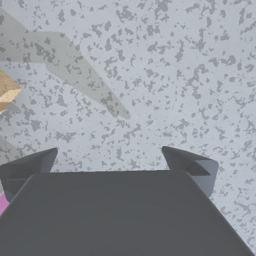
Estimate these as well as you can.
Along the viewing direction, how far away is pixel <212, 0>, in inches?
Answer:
Its depth is about 5.4 in.
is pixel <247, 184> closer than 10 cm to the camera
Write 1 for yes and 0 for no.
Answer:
0
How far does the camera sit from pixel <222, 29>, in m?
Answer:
Depth: 0.145 m.
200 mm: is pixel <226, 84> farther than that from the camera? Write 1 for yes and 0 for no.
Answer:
0
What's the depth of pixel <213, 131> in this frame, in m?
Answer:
Pixel <213, 131> sits about 0.174 m away.
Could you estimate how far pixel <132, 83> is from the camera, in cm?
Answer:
Somewhere near 15.3 cm.
